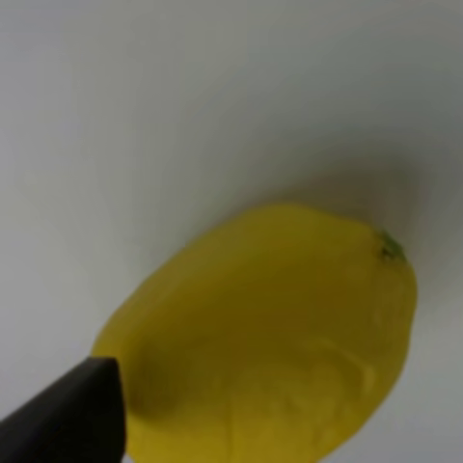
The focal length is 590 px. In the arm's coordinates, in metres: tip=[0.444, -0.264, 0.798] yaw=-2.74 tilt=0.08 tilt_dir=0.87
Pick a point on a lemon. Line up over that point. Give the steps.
Lemon: at (260, 346)
Going straight down, the gripper lands at: (323, 374)
Offset right in the picture ~ -0.013 m
Offset up in the picture ~ 0.005 m
Picture right, in the arm's axes = (cos(yaw), sin(yaw)) = (cos(-2.74), sin(-2.74)) = (-0.920, -0.391)
Picture up, in the arm's axes = (-sin(yaw), cos(yaw)) = (0.391, -0.920)
Move = offset right * picture right + offset up * picture up = -0.013 * (-0.920, -0.391) + 0.005 * (0.391, -0.920) = (0.014, 0.000) m
New position = tip + move = (0.444, -0.264) + (0.014, 0.000) = (0.458, -0.264) m
Distance to move = sqrt(0.014**2 + 0.000**2) = 0.014 m
Lined up to begin with (within 0.02 m)? 0.014 < 0.02, so yes
